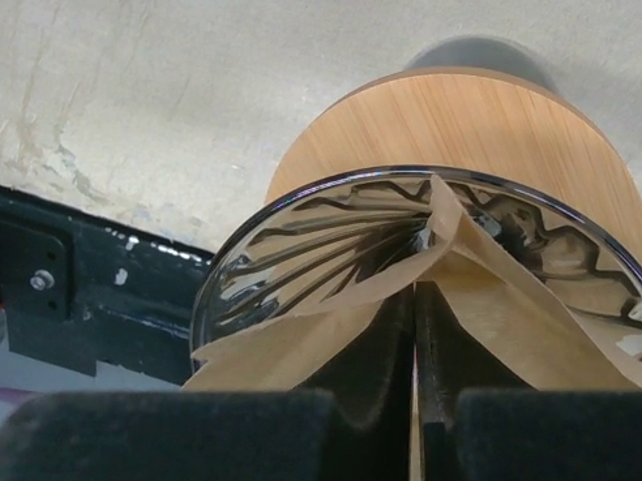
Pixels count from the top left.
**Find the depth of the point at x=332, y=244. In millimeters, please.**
139 mm.

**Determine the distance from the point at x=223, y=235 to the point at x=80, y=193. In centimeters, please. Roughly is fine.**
9 cm.

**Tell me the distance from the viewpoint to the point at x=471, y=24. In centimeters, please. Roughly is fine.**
27 cm.

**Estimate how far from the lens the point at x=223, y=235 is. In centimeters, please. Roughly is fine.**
37 cm.

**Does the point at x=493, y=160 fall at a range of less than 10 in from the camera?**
Yep.

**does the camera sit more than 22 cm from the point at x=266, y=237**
Nope.

